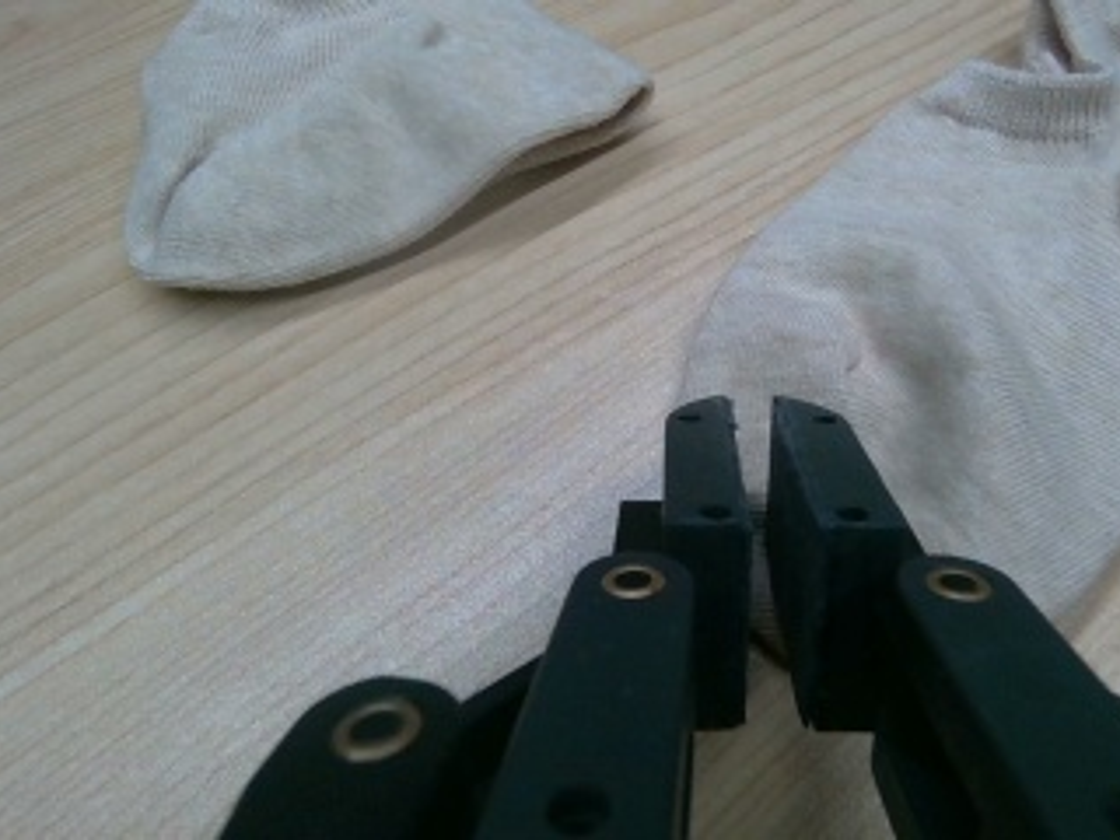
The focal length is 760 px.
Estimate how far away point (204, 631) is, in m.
0.11
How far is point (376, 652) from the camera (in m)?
0.10
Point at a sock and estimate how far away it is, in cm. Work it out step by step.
Location: (344, 113)
Edges: (145, 145), (596, 145)
Size in the image = 596 - 145 = 451 px
Physical size ~ 8.3 cm
Depth = focal length * physical size / size in the image = 760 * 8.3 / 451 = 14.0 cm
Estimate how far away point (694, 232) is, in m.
0.14
